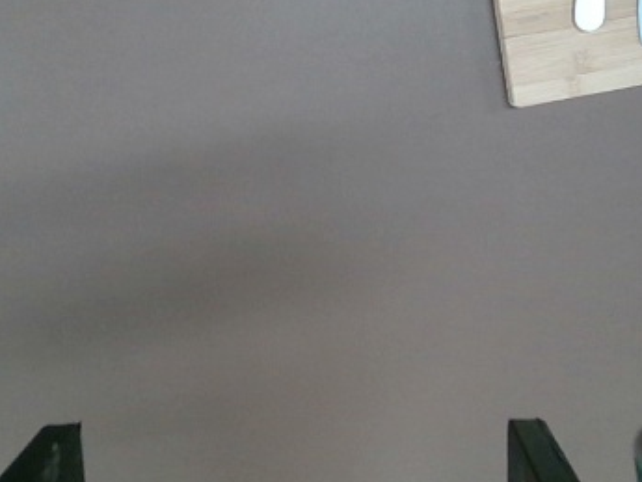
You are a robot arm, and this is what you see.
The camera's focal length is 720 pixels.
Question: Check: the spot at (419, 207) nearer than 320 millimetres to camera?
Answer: no

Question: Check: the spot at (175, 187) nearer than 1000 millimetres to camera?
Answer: yes

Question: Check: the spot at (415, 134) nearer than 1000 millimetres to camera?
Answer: yes

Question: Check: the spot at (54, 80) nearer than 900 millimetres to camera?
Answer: yes

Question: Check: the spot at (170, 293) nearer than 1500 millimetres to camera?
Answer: yes

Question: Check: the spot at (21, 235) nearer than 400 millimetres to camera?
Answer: no

